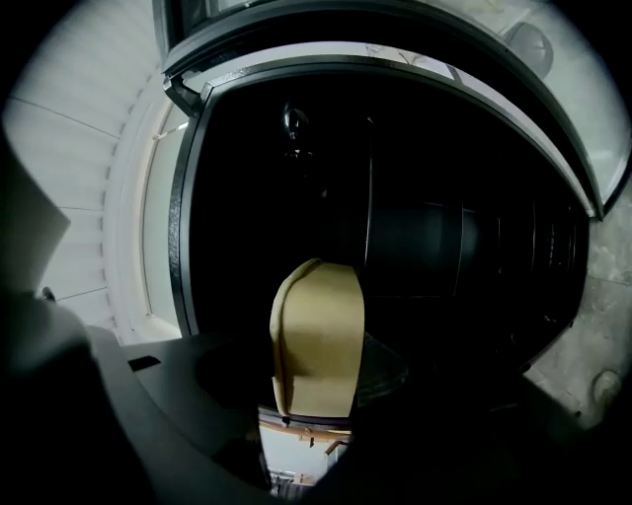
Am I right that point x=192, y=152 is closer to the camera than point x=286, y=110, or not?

Yes.

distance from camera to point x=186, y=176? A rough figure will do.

Point x=186, y=176 sits about 92 millimetres away.

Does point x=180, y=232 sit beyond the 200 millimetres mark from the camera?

No.

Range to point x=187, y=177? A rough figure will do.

I'd estimate 92 millimetres.

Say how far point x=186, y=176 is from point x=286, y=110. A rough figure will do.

Approximately 110 millimetres.

